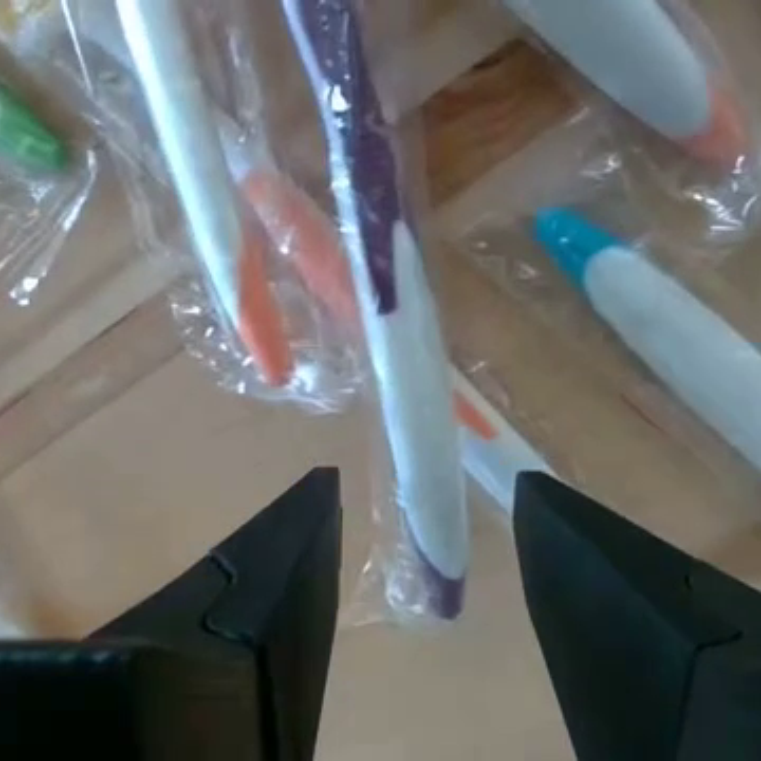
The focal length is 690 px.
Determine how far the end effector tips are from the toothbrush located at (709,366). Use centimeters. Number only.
5.8

